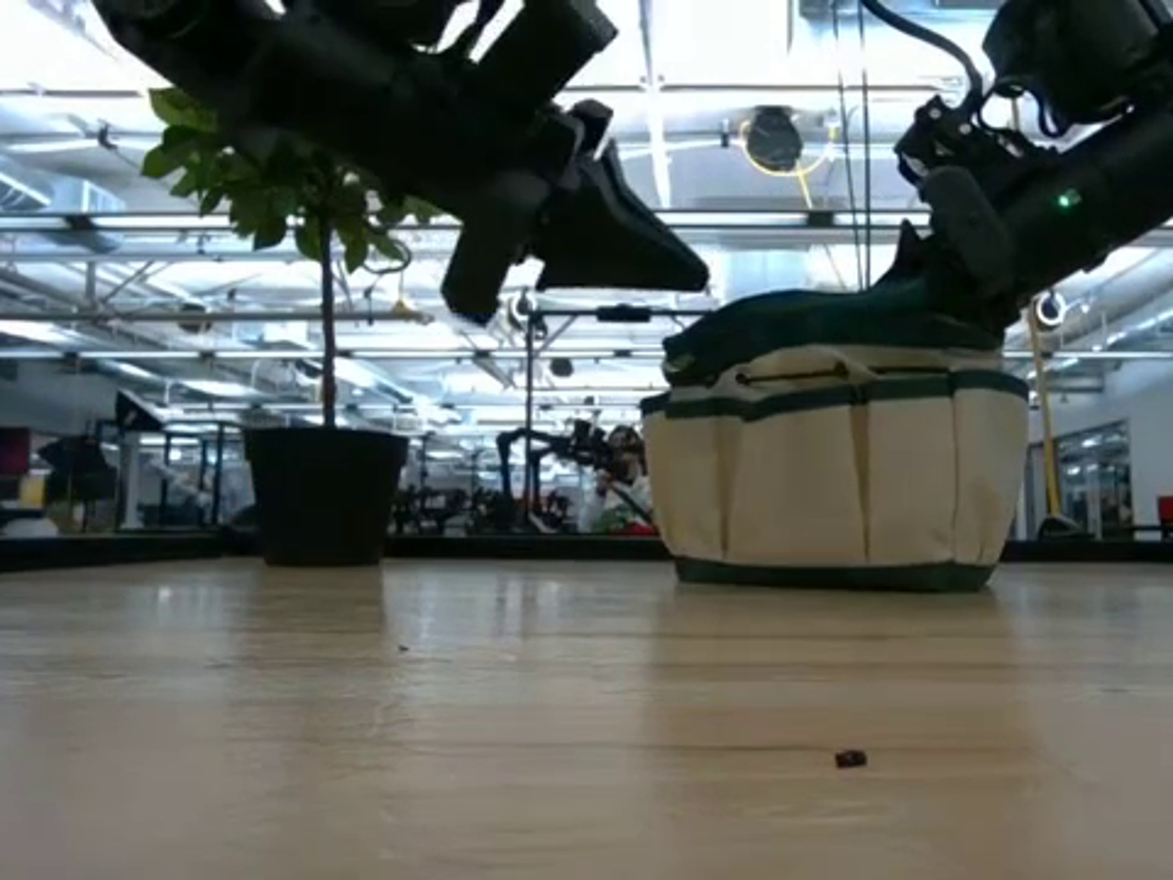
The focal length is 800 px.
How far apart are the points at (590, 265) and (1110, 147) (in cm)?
24.9
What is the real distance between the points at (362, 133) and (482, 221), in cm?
9.7
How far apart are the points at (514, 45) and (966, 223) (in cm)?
19.5
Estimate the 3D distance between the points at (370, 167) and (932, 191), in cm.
24.2
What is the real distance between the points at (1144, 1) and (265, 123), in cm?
41.8
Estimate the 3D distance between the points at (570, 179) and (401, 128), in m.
0.07
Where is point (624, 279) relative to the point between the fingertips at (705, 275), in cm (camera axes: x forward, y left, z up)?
-1.3, 3.8, -0.5
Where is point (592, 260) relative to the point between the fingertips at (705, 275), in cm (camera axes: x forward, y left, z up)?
-2.0, 5.1, 0.3
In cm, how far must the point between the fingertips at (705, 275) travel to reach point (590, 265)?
5.6
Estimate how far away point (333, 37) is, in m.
0.33
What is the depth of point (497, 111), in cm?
32.3
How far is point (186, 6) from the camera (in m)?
0.33
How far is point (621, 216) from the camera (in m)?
0.35
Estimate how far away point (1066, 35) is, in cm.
38.1
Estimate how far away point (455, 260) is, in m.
0.29
